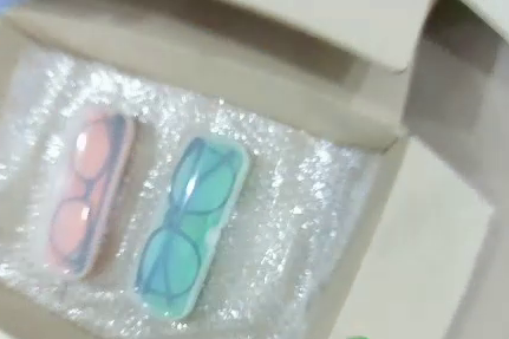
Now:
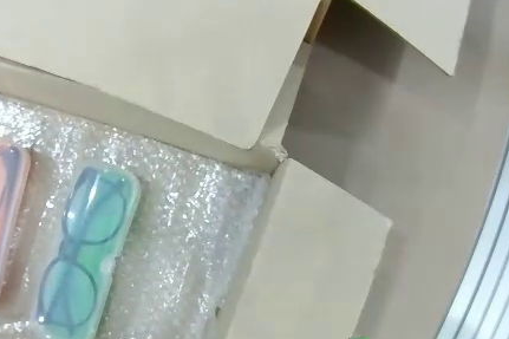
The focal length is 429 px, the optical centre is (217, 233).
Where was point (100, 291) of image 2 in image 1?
[204, 262]
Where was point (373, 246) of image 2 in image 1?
[476, 231]
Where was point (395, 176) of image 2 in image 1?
[492, 165]
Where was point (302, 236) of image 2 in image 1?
[418, 215]
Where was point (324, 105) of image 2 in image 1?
[428, 91]
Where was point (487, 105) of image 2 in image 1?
out of view
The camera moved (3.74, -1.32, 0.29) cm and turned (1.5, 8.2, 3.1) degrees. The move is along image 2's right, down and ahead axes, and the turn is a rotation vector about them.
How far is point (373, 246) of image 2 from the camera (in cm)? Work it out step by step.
In image 1: (476, 231)
Lens distortion: too large to triangulate
Depth by eye ≈ 31.5 cm
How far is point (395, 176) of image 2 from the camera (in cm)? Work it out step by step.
In image 1: (492, 165)
Lens distortion: too large to triangulate
Depth by eye ≈ 36.5 cm
